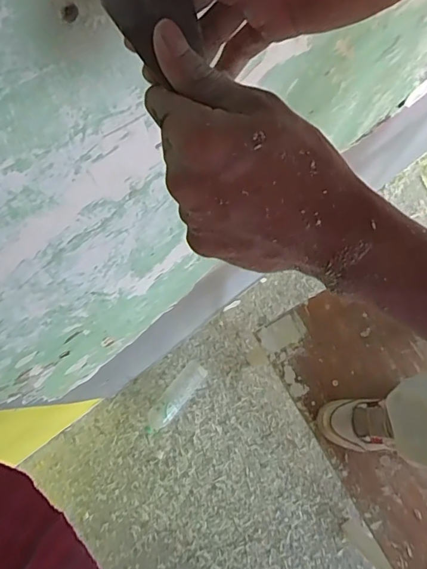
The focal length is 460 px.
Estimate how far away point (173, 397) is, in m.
1.761
